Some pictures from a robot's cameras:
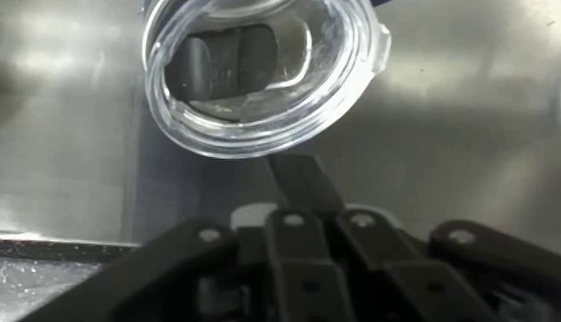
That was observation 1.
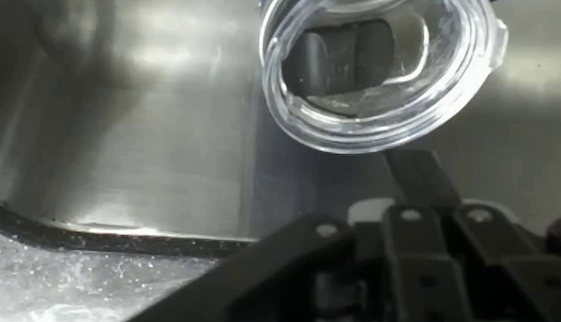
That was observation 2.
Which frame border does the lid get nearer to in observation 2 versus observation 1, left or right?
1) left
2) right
2)
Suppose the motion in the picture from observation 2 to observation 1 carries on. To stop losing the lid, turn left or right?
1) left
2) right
1)
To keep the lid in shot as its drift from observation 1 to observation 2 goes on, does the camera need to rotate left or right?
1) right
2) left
1)
